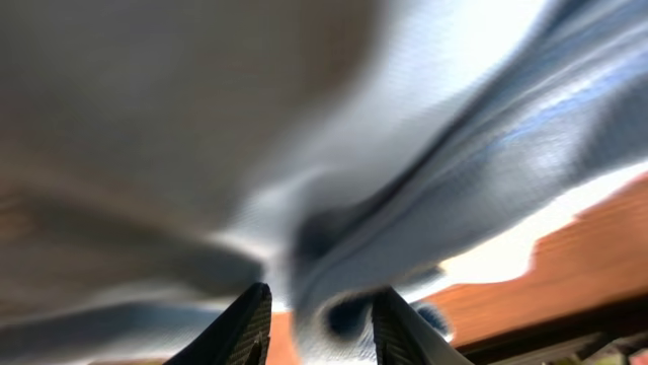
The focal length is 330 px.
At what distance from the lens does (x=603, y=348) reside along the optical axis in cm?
29.8

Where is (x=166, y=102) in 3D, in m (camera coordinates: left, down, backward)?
(0.037, -0.019, -0.076)

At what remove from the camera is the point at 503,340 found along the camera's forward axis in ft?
0.95

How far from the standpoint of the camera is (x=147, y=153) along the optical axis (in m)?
0.08

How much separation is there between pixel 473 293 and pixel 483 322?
0.211 feet

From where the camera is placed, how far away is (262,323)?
0.09 m

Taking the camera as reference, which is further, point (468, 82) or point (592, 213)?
point (592, 213)

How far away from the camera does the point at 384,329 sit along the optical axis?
0.08m

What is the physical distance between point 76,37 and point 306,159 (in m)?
0.06

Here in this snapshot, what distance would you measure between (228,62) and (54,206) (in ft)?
0.20

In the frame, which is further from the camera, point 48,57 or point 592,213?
point 592,213

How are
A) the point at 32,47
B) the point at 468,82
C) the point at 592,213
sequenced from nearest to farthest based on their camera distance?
the point at 32,47, the point at 468,82, the point at 592,213

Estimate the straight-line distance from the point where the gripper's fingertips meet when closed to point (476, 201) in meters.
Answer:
0.06

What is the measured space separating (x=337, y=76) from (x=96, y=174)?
66mm

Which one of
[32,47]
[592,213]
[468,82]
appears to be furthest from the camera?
[592,213]

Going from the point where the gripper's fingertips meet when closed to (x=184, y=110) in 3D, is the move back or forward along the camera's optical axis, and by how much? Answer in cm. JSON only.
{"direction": "back", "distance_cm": 1.8}

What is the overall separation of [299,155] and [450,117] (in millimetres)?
43

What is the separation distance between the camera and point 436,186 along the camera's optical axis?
10.3cm

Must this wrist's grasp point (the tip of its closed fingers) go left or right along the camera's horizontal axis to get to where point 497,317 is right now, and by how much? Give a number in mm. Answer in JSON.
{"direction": "right", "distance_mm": 132}

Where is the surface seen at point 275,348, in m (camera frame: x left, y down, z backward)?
(0.029, 0.098, -0.194)

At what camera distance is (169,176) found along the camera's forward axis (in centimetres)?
8.8

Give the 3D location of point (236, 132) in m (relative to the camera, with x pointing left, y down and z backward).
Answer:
(0.022, -0.013, -0.083)

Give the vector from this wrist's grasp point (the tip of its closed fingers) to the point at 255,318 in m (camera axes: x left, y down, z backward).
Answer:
(0.015, -0.002, 0.019)

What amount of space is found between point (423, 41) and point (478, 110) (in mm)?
28

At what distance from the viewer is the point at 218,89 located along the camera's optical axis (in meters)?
0.08

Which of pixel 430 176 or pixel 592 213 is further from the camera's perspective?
pixel 592 213

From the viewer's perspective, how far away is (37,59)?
0.214 ft
